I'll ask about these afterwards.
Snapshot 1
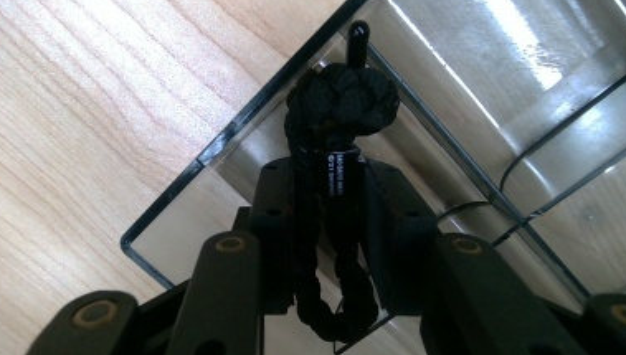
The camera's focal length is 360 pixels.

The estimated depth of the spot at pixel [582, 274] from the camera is 4.6 in.
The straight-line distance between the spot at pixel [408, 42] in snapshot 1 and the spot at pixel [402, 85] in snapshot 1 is 0.4 in.
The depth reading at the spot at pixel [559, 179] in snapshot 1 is 4.2 in.
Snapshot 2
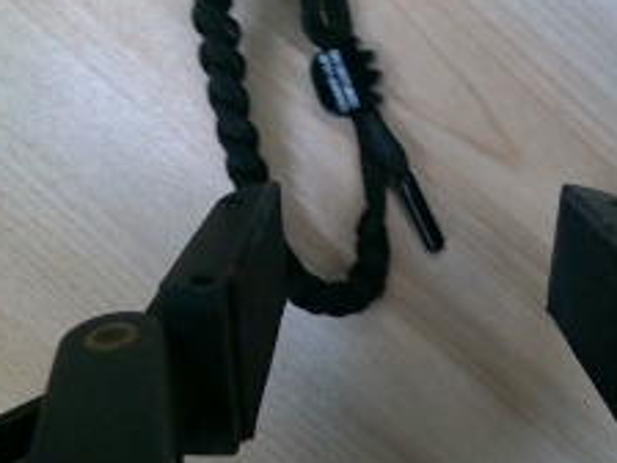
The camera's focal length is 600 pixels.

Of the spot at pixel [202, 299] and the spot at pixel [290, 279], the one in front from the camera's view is the spot at pixel [202, 299].
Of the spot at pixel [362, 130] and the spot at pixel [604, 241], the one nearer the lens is the spot at pixel [604, 241].
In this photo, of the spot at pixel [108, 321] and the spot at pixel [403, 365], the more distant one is the spot at pixel [403, 365].
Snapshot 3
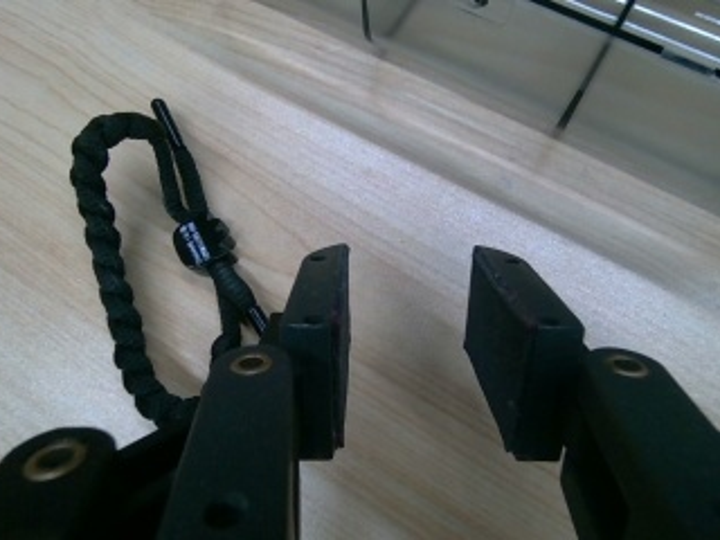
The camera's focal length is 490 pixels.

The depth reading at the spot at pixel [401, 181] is 5.4 in.
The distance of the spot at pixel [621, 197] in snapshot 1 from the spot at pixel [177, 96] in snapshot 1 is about 5.2 in.
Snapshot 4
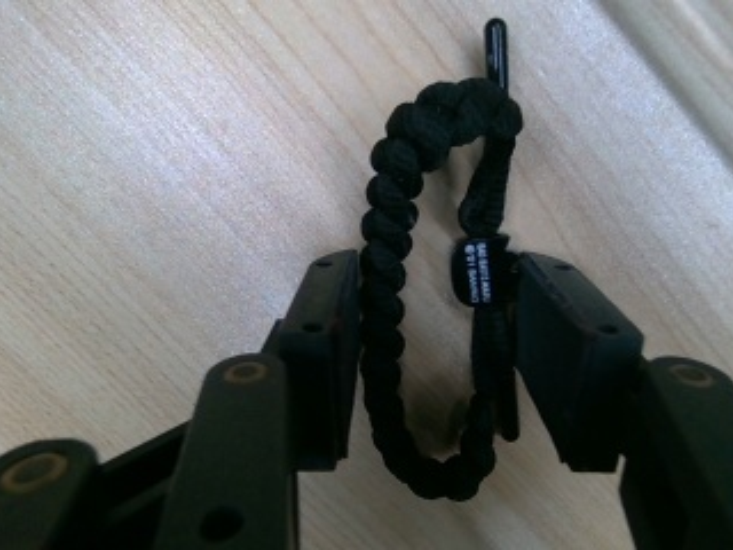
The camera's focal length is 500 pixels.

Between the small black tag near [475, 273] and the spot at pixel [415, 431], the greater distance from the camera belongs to the spot at pixel [415, 431].
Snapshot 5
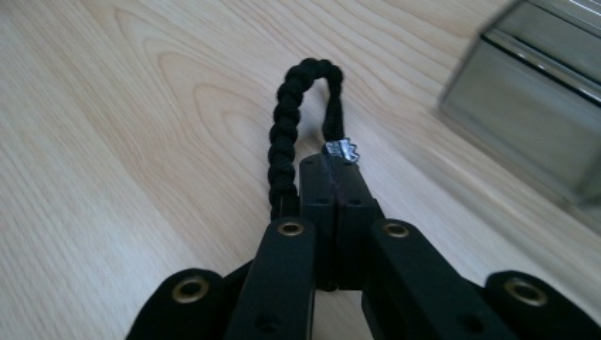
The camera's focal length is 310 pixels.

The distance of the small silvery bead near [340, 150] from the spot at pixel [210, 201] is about 2.1 in.
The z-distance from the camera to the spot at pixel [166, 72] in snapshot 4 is 4.1 in.
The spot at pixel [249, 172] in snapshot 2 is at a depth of 4.9 in.
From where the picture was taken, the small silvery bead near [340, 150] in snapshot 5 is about 4.1 in away.
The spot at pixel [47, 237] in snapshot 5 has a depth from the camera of 4.4 in.
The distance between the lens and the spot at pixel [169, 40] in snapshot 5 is 6.2 in.
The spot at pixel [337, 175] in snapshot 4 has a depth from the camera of 4.1 in.
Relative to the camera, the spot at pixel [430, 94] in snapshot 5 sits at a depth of 5.6 in.
